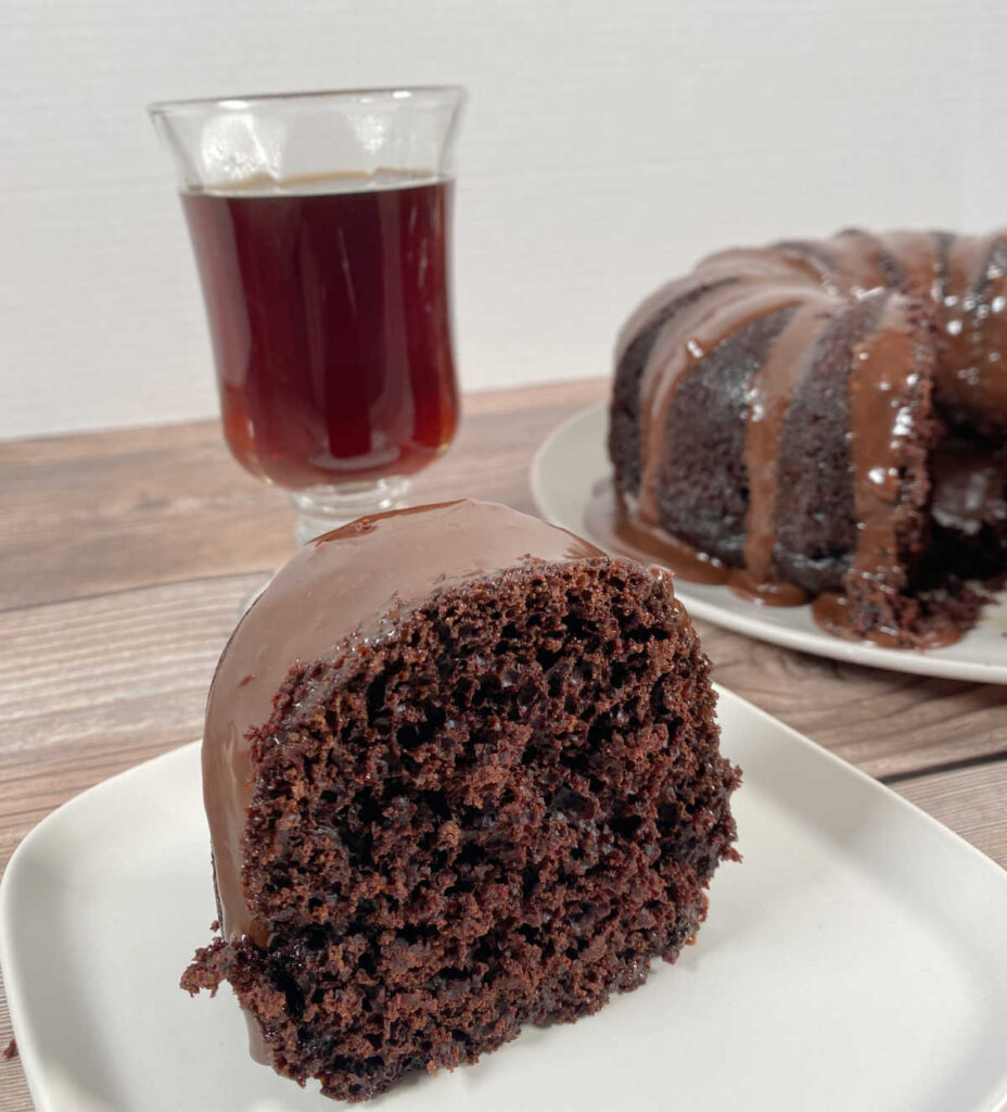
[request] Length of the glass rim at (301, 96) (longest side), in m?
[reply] 0.073 m
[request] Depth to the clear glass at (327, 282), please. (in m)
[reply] 0.415 m
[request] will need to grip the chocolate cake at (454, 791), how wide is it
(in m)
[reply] 0.094 m
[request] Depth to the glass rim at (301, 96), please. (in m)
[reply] 0.404 m
